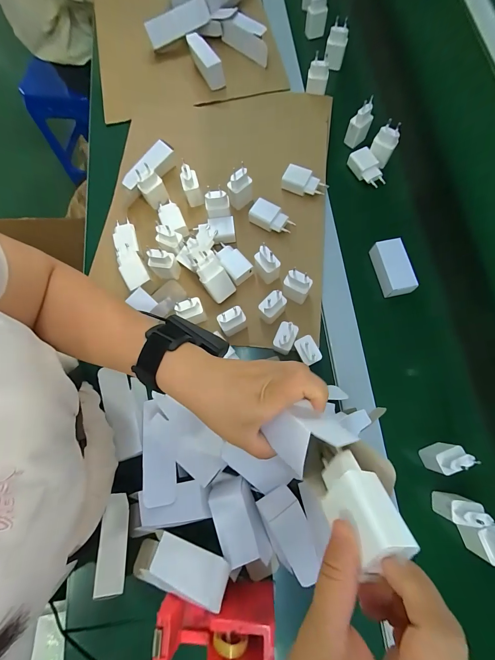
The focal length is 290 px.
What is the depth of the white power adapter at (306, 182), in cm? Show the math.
Edges: (283, 174), (326, 189)
Real span ≈ 8.1 cm
Apparent span = √((326 - 283)² + (189 - 174)²) = 46 px
Distance = focal length · real span / apparent span = 290 · 8.1 / 46 = 51.1 cm
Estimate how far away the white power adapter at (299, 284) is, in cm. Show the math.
Edges: (303, 273), (290, 299)
Real span ≈ 4.6 cm
Apparent span = √((303 - 290)² + (299 - 273)²) = 29 px
Distance = focal length · real span / apparent span = 290 · 4.6 / 29 = 46.0 cm
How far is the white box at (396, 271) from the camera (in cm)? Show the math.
Edges: (383, 240), (402, 295)
Real span ≈ 9.6 cm
Apparent span = √((402 - 383)² + (295 - 240)²) = 58 px
Distance = focal length · real span / apparent span = 290 · 9.6 / 58 = 48.0 cm
